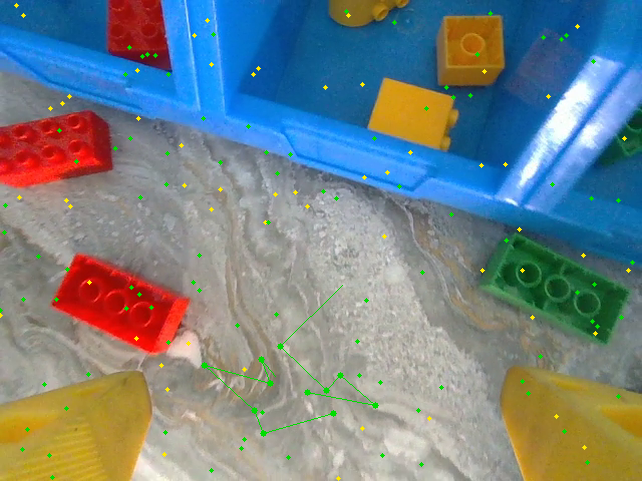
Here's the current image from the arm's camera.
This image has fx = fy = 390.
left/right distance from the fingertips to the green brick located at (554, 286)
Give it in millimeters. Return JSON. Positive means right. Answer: {"right_mm": 122}
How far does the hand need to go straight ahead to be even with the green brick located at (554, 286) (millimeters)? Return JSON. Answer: {"result_mm": 105}
